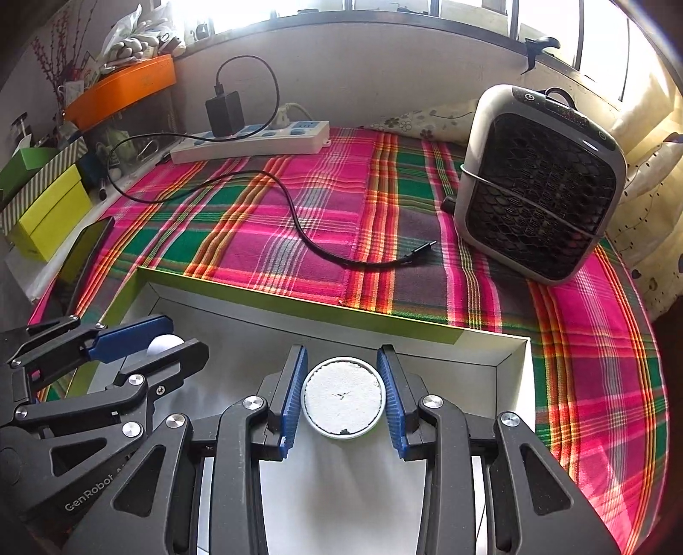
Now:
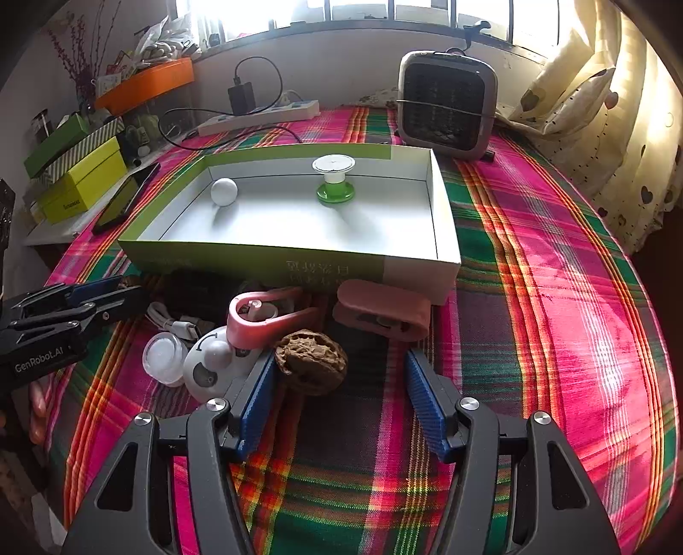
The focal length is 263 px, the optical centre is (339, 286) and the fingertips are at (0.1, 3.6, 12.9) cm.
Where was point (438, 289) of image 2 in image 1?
out of view
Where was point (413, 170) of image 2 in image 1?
[484, 357]
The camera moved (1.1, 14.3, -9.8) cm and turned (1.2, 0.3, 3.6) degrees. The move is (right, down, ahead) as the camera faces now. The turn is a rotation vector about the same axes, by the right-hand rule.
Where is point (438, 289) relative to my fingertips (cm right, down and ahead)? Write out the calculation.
Same point in image 1: out of view, so can't triangulate
Estimated depth ≈ 12.8 cm
Right of the camera ≈ 5.0 cm
Down from the camera ≈ 0.2 cm
Offset = (right, down, depth) − fingertips = (5.0, 0.2, 12.8) − (0.1, 3.6, 12.9) = (4.9, -3.4, -0.1) cm
Would the fingertips close on that exact spot? no
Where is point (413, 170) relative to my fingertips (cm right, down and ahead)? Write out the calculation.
Same point in image 1: (484, 357)
Lens distortion: too large to triangulate
Estimated depth ≈ 22.0 cm
Right of the camera ≈ 6.8 cm
Down from the camera ≈ -10.7 cm
Offset = (right, down, depth) − fingertips = (6.8, -10.7, 22.0) − (0.1, 3.6, 12.9) = (6.7, -14.3, 9.1) cm
Would the fingertips close on that exact spot? no
